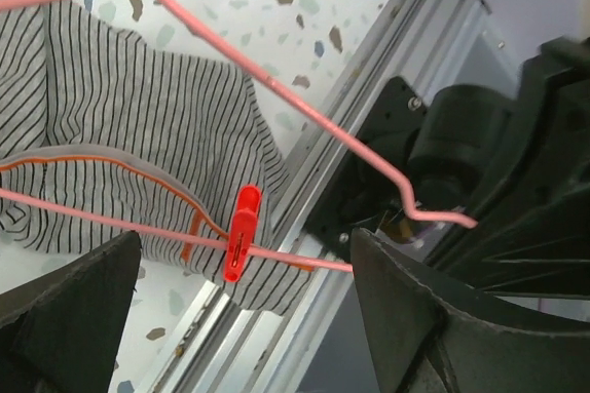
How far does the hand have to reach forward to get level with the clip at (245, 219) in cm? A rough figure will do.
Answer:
3 cm
